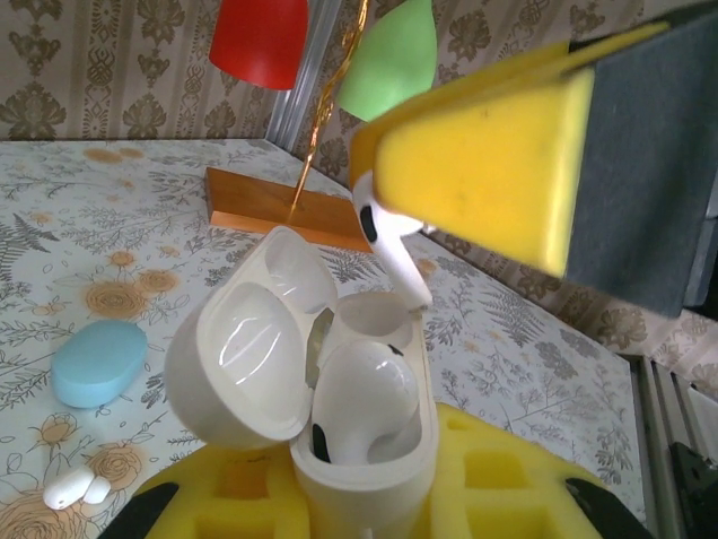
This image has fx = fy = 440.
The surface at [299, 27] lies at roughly 15.5 in from the camera.
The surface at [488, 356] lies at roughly 19.0 in from the camera.
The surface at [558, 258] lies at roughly 3.0 in from the camera.
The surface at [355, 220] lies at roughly 24.0 in from the camera.
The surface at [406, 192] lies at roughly 3.3 in from the camera.
